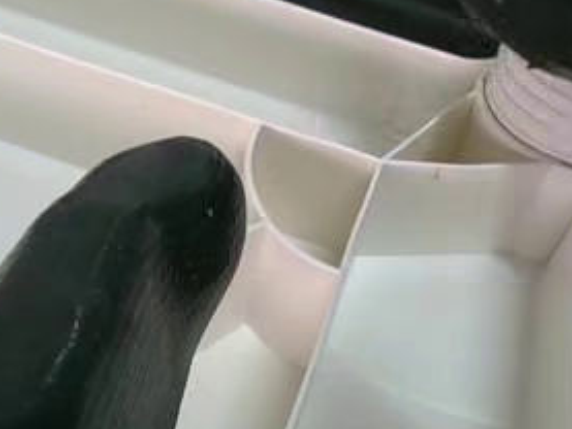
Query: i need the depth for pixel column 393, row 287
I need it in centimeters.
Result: 21.3
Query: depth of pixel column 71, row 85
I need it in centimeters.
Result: 21.6
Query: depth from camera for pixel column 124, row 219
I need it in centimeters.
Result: 7.6
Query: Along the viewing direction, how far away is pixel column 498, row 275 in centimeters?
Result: 22.0
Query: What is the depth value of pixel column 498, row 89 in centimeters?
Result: 20.6
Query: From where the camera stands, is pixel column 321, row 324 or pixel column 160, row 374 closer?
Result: pixel column 160, row 374
